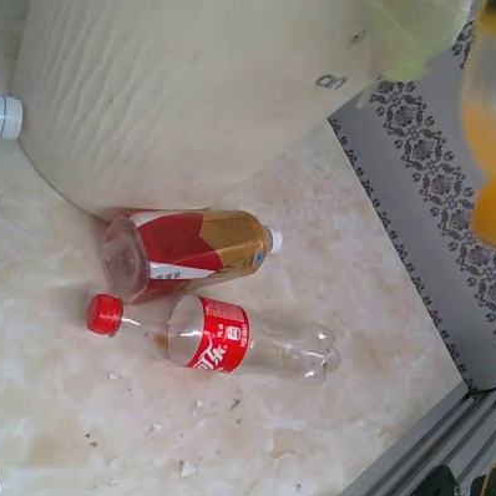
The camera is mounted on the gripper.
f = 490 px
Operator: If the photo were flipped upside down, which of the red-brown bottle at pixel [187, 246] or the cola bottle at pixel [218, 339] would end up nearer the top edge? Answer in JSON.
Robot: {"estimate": "the cola bottle"}
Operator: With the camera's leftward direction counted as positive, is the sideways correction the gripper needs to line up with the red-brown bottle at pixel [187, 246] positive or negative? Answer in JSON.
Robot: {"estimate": "positive"}
